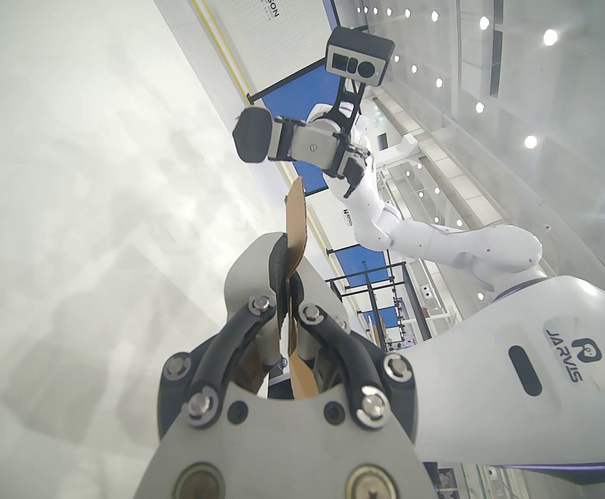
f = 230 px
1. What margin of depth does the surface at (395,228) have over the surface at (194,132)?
9.5 cm
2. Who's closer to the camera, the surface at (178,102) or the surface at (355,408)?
The surface at (355,408)
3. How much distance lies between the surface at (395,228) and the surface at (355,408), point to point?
48.4 cm
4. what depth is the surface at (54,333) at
15.0 cm
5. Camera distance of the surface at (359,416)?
5.4 cm
